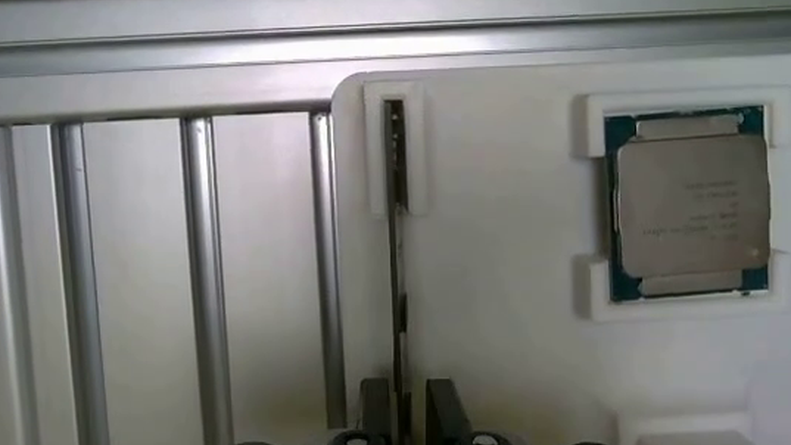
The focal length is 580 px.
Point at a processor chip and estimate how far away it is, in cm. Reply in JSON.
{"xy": [688, 173], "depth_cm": 15.7}
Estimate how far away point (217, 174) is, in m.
0.176
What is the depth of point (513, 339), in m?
0.172
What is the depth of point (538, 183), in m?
0.170
